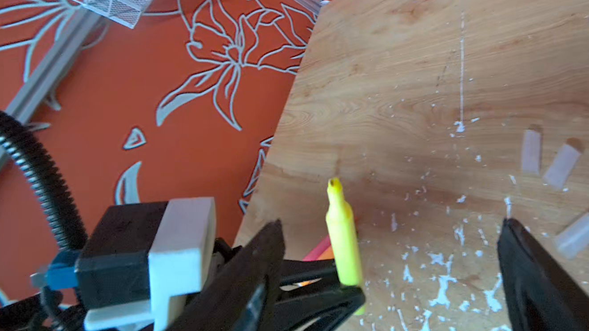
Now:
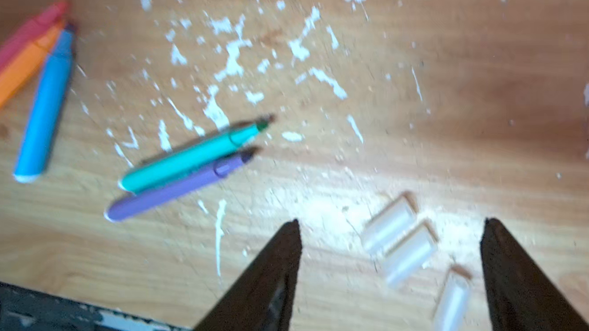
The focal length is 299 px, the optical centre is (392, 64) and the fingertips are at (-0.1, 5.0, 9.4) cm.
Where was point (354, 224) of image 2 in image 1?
out of view
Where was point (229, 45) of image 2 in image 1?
[441, 277]
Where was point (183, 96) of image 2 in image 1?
[407, 311]
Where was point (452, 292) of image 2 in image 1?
out of view
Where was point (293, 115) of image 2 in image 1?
out of view
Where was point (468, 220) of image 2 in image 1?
out of view
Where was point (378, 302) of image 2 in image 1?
out of view
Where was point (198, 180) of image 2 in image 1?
out of view
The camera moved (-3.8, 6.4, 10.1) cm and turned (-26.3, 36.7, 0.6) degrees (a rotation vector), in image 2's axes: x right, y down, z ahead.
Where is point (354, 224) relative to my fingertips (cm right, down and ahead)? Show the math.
Same point in image 1: out of view, so can't triangulate
Depth ≈ 20.2 cm
Right of the camera ≈ -2.6 cm
Down from the camera ≈ 10.1 cm
From the fingertips = (right, down, depth) − fingertips = (-2.6, 10.1, 20.2) − (-0.1, 5.0, 9.4) = (-2.5, 5.1, 10.8) cm
Between the fingers? no
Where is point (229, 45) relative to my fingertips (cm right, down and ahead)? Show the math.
Same point in image 1: (441, 277)
Lens distortion: small, but non-square pixels can throw off triangulation
Depth ≈ 22.7 cm
Right of the camera = (x − centre x) × depth / focal length = (229 − 392) × 22.7 / 299 = -12.4 cm
Down from the camera = (y − centre y) × depth / focal length = (45 − 64) × 22.7 / 299 = -1.4 cm
From the fingertips = (right, down, depth) − fingertips = (-12.4, -1.4, 22.7) − (-0.1, 5.0, 9.4) = (-12.3, -6.4, 13.3) cm
Between the fingers? no
